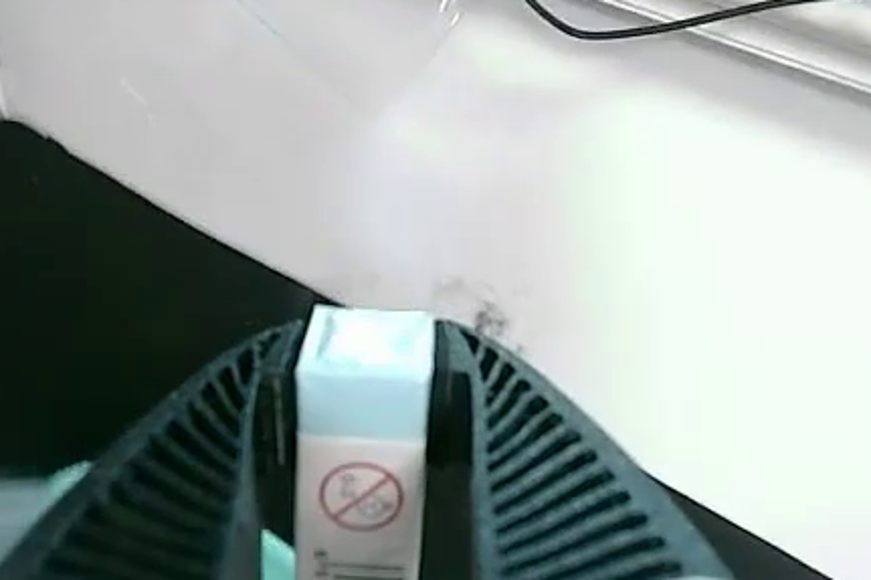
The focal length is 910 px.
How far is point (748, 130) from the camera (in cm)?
35.0
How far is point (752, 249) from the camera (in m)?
0.376
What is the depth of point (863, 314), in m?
0.363
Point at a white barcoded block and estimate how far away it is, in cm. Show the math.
Position in the image: (362, 532)
Opposite edges: (296, 499), (423, 505)
Apparent span = sqrt((423 - 296)^2 + (505 - 499)^2) = 127 px
Actual span ≈ 1.7 cm
Depth = focal length * actual span / apparent span = 910 * 1.7 / 127 = 12.2 cm
